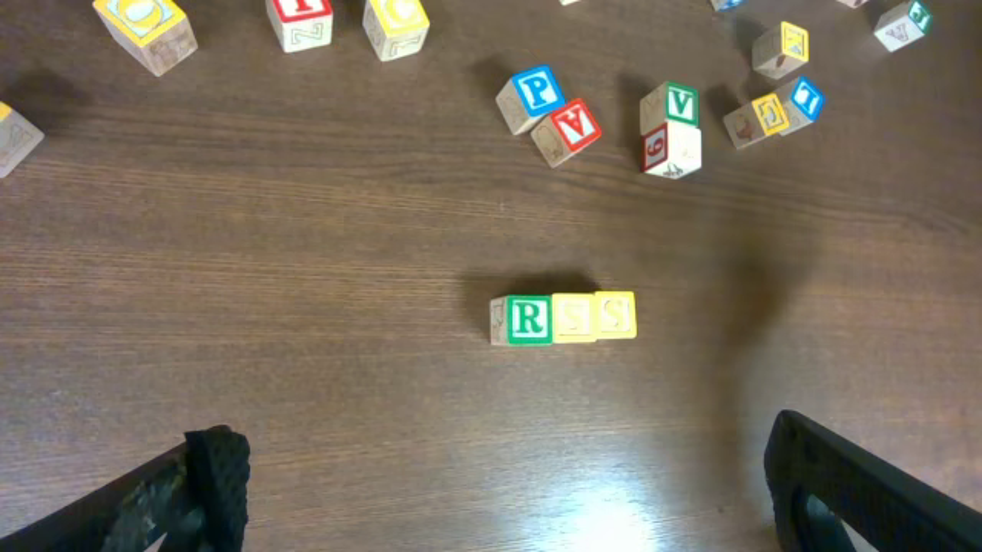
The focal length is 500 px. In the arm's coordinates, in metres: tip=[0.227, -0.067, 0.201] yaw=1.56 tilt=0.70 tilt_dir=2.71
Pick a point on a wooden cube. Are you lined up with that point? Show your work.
Wooden cube: at (568, 131)
Spot straight below the gripper: (369, 391)
Offset right in the picture ≈ 0.118 m
Offset up in the picture ≈ 0.171 m
Picture right, in the arm's axes = (cos(yaw), sin(yaw)) = (cos(1.56), sin(1.56)) = (0.011, 1.000)
Picture up, in the arm's axes = (-sin(yaw), cos(yaw)) = (-1.000, 0.011)
Move = offset right · picture right + offset up · picture up = 0.118 · (0.011, 1.000) + 0.171 · (-1.000, 0.011) = (-0.170, 0.120) m
Target = tip + move = (0.227, -0.067) + (-0.170, 0.120) = (0.057, 0.053) m
Distance to move = √((-0.170)² + 0.120²) = 0.208 m
Lined up (within 0.02 m)? 0.208 ≥ 0.02, so no
